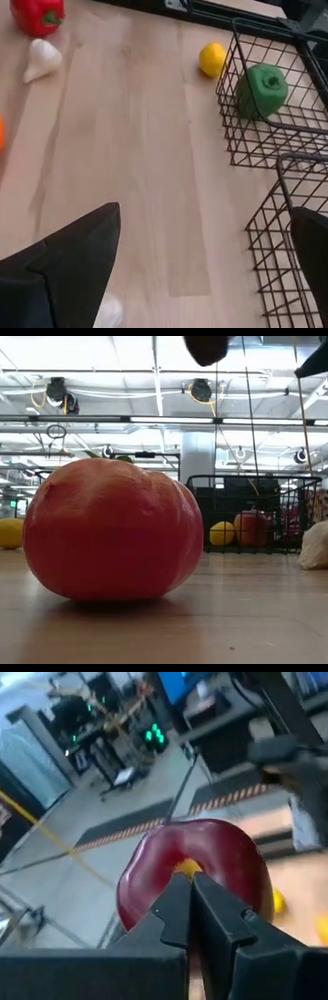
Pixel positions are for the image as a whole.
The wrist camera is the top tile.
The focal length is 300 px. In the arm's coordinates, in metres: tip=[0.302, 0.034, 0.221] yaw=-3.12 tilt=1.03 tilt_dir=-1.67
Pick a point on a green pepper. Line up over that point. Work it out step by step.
Green pepper: pixel (261, 90)
Spot straight below the gripper: (143, 326)
Gap right in the image ≈ 0.149 m
Gap up in the image ≈ 0.318 m
Image right, in the arm's axes = (cos(yaw), sin(yaw)) = (cos(-3.12), sin(-3.12)) = (-1.000, -0.022)
Image up, in the arm's axes = (-sin(yaw), cos(yaw)) = (0.022, -1.000)
Move = gap right × image right + gap up × image up = 0.149 × (-1.000, -0.022) + 0.318 × (0.022, -1.000) = (-0.142, -0.321) m
Target = tip + move = (0.302, 0.034) + (-0.142, -0.321) = (0.160, -0.287) m
Distance to move = √((-0.142)² + (-0.321)²) = 0.351 m
Lined up already (within 0.02 m)? 0.351 ≥ 0.02, so no
